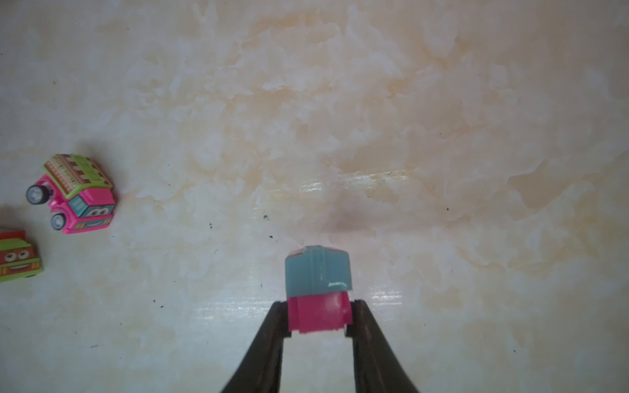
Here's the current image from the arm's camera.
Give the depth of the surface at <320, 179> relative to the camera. 16.9 centimeters
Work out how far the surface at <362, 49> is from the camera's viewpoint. 16.4 centimeters
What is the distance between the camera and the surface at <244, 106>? 17.1 centimeters
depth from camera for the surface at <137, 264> 18.1 centimeters
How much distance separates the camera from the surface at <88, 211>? 15.9 centimeters
